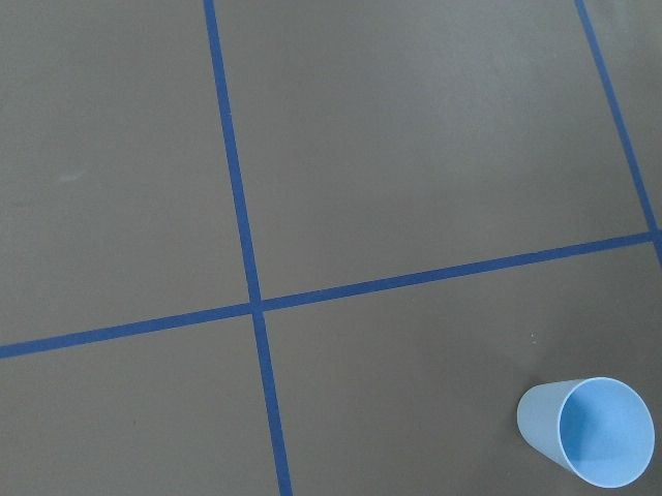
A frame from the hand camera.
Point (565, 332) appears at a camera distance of 17.9 inches.
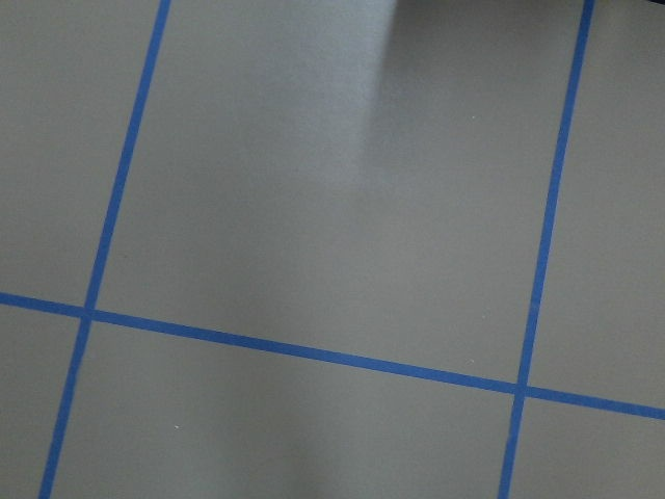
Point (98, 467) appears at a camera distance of 16.6 inches.
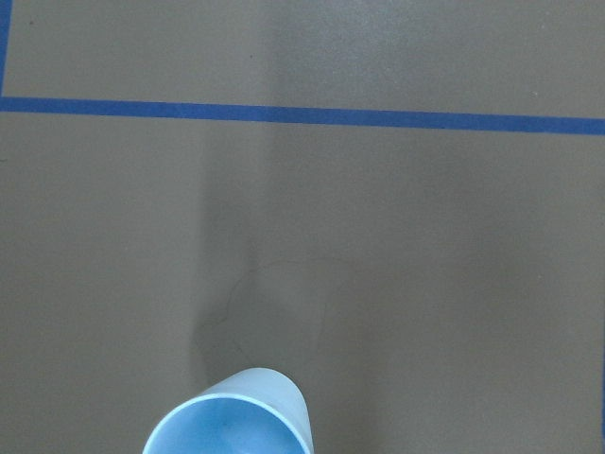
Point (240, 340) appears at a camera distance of 10.7 inches.
